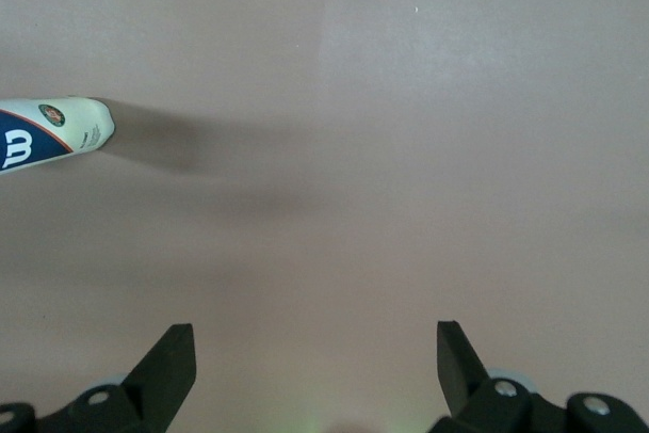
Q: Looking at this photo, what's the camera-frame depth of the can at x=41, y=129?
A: ~42.6 centimeters.
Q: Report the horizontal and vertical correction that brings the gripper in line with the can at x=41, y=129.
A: Left 30.2 centimeters and up 8.0 centimeters.
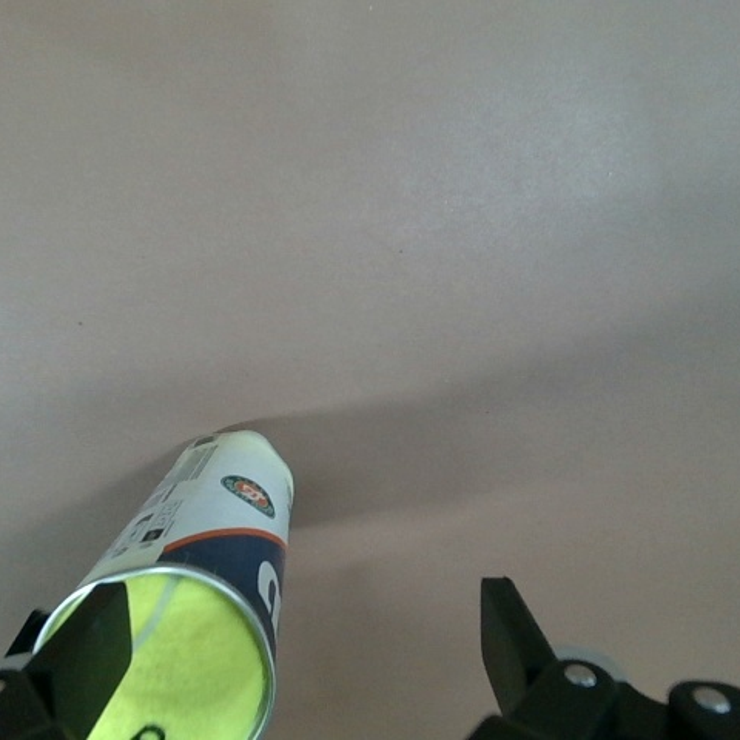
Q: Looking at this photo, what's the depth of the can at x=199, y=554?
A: ~19.2 centimeters.
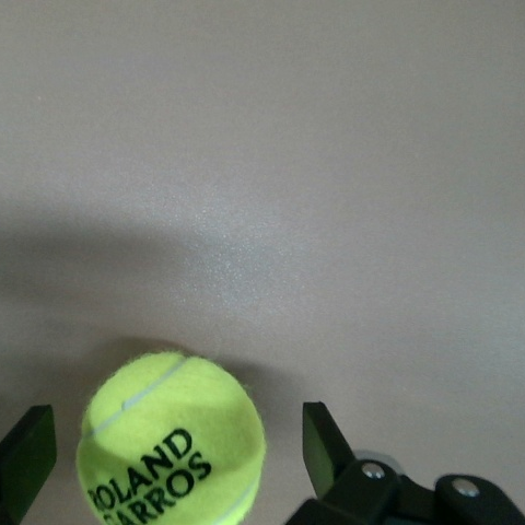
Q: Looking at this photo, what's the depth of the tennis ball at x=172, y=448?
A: ~12.7 centimeters.
